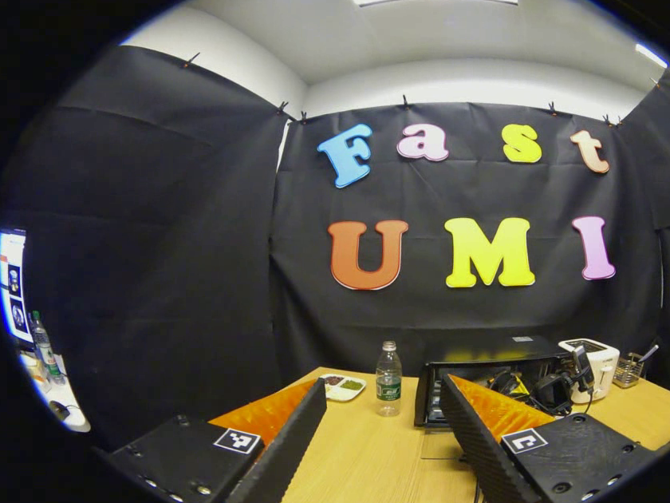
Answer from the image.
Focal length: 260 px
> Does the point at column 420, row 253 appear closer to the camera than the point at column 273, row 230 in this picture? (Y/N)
Y
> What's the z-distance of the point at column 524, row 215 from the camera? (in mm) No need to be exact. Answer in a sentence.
In this image, the depth of the point at column 524, row 215 is roughly 770 mm.
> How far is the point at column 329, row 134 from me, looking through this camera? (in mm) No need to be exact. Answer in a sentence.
In camera coordinates, the point at column 329, row 134 has a depth of 1106 mm.
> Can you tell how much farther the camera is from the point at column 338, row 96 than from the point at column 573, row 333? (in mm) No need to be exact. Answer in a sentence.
The point at column 338, row 96 sits deeper in the scene than the point at column 573, row 333, by 796 mm.
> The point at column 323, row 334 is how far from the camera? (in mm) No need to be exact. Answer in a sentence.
As far as I can tell, the point at column 323, row 334 is 925 mm from the camera.
